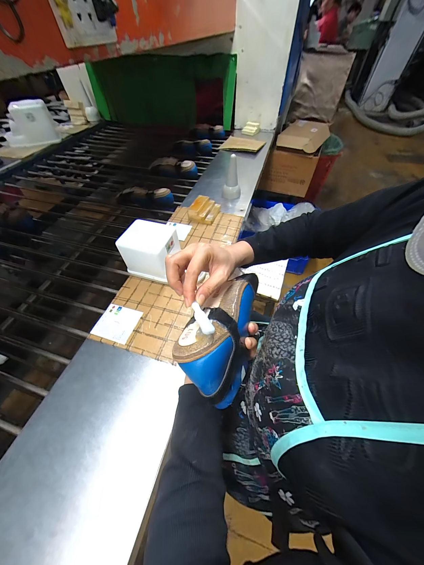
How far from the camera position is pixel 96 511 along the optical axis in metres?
0.27

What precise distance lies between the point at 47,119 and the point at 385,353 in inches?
66.51

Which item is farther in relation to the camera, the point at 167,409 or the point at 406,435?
the point at 167,409

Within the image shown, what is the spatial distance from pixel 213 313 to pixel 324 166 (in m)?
1.92

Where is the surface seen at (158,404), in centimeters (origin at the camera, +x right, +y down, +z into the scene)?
(-9.2, 21.1, 34.4)

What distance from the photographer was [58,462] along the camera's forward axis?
0.30 m

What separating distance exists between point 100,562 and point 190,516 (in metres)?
0.18

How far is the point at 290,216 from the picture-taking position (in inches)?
57.78

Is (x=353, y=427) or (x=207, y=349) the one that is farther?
(x=207, y=349)

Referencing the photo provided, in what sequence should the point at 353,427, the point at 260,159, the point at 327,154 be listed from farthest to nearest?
the point at 327,154
the point at 260,159
the point at 353,427

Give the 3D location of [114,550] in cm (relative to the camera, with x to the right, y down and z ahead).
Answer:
(-12.1, 33.6, 25.0)

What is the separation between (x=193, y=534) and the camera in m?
0.18

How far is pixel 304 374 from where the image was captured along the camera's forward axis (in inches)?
6.28

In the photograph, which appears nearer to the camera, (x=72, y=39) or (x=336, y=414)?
(x=336, y=414)

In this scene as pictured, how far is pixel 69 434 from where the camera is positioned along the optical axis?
1.063 ft

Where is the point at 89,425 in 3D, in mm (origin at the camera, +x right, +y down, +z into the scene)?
(-203, 237, 331)

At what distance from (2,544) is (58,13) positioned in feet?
2.28

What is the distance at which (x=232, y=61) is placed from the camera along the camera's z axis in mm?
1067

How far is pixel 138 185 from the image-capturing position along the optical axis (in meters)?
0.98

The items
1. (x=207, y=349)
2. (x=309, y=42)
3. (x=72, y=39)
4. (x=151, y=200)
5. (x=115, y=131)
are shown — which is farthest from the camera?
(x=309, y=42)

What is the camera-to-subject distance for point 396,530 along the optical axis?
0.262ft

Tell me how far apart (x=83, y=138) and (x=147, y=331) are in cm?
148.7

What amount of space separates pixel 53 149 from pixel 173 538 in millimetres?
1628
